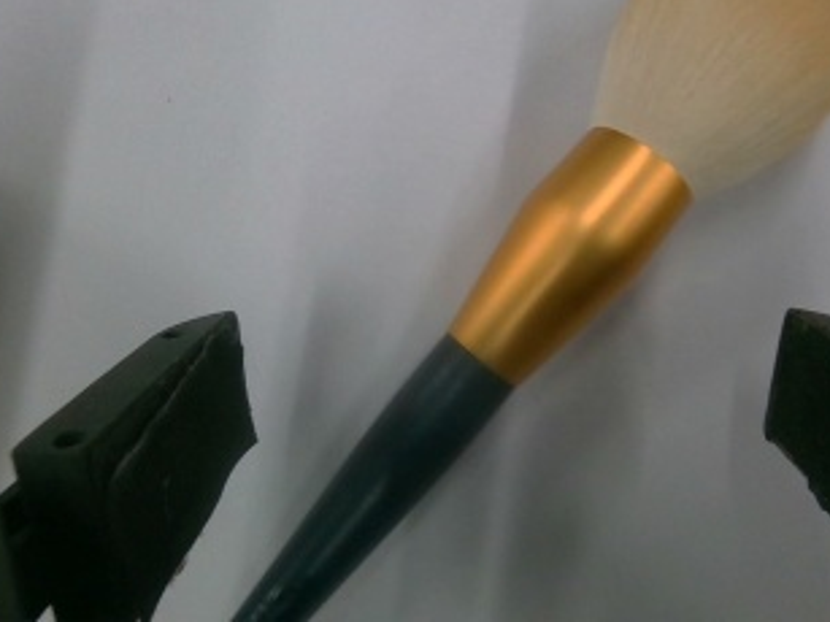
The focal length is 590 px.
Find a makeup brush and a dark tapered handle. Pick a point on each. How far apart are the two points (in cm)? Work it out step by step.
Makeup brush: pixel (739, 47), depth ≈ 9.2 cm
Dark tapered handle: pixel (447, 398), depth ≈ 10.7 cm
Offset across the image ≈ 7.4 cm
Depth offset = 10.7 - 9.2 = 1.5 cm
Total distance = sqrt(offset across the image^2 + depth offset^2) = sqrt(7.4^2 + 1.5^2) = 7.6 cm
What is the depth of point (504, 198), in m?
0.126
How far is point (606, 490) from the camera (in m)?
0.122
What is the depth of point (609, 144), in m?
0.100
